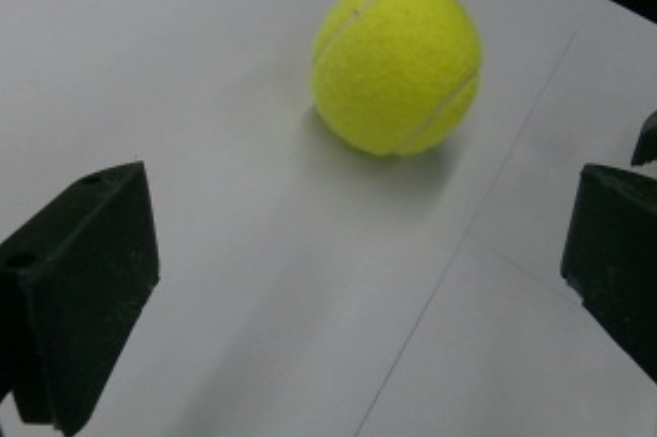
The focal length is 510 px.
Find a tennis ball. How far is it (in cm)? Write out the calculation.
Location: (395, 53)
Edges: (313, 67), (478, 67)
Span in the image = 478 - 313 = 165 px
Actual span ~ 6.0 cm
Depth = focal length * actual span / span in the image = 510 * 6.0 / 165 = 18.5 cm
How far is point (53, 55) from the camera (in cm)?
21.2
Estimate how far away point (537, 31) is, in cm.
31.0
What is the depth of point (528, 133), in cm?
25.6
